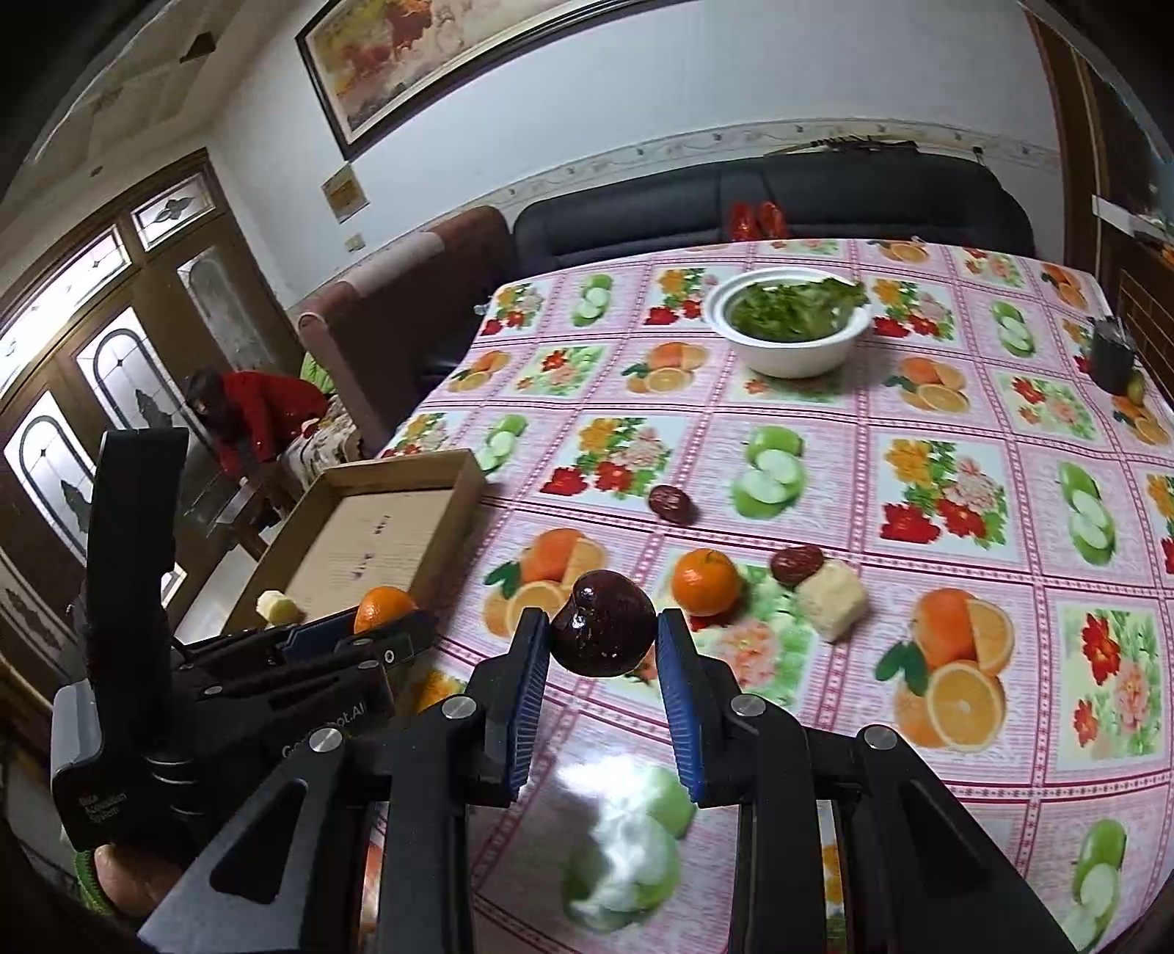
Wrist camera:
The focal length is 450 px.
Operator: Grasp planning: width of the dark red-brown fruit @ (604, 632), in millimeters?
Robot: 27 mm
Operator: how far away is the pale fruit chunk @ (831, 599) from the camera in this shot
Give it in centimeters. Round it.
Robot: 19 cm
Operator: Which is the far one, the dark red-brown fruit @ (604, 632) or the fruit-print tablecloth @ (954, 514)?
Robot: the fruit-print tablecloth
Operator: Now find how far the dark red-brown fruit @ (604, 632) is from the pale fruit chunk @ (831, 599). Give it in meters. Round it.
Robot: 0.13 m
